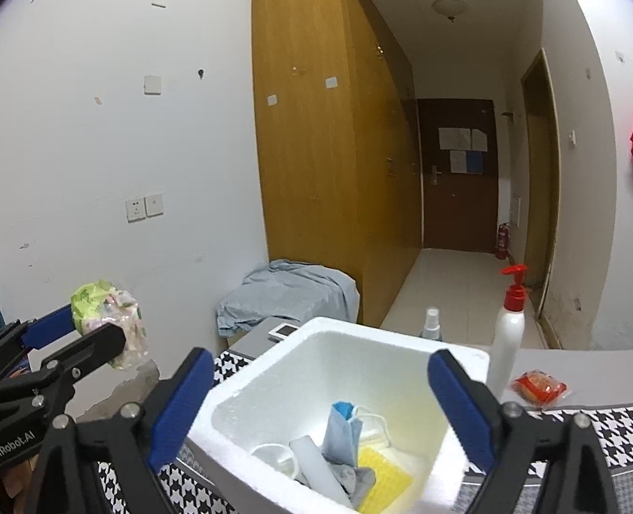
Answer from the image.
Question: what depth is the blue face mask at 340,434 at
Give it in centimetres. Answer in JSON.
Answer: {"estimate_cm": 20.7}

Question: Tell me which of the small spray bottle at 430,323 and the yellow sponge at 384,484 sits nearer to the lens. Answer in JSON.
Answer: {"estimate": "yellow sponge"}

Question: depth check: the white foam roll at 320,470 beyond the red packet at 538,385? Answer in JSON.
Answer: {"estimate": false}

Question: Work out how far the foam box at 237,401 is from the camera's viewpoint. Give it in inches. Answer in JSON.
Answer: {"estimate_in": 7.2}

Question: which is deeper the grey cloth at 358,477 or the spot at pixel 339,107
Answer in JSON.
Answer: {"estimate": "spot at pixel 339,107"}

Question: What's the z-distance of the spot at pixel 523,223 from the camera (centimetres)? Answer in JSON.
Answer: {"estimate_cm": 231.8}

